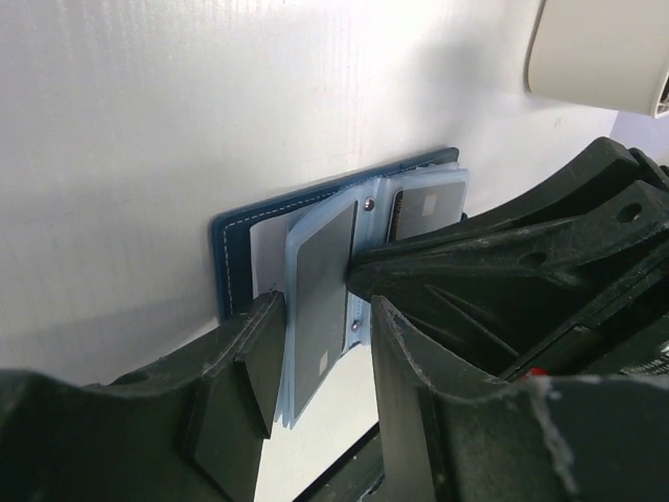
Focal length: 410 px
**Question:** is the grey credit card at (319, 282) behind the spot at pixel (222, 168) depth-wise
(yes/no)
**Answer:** yes

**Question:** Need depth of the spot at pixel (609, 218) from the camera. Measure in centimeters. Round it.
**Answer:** 14 cm

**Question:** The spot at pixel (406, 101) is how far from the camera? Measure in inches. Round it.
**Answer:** 7 in

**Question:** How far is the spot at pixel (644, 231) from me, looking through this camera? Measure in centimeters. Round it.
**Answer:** 13 cm

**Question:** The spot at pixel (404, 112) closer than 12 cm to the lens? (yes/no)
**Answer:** no

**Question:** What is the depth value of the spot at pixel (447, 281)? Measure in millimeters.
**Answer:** 165 mm

